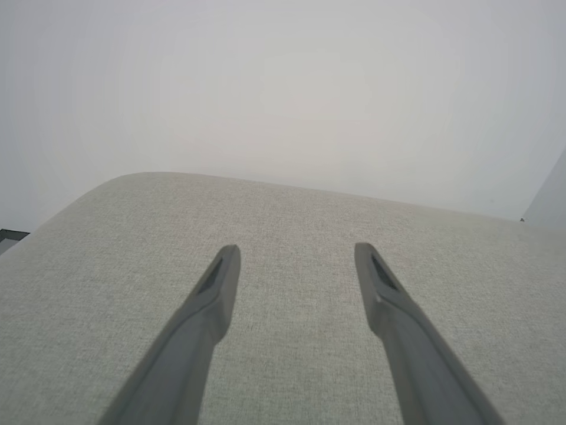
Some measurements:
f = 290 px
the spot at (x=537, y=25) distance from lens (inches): 18.2
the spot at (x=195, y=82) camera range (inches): 22.7
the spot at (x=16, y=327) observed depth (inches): 8.6
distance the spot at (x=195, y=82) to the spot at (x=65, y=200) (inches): 19.0
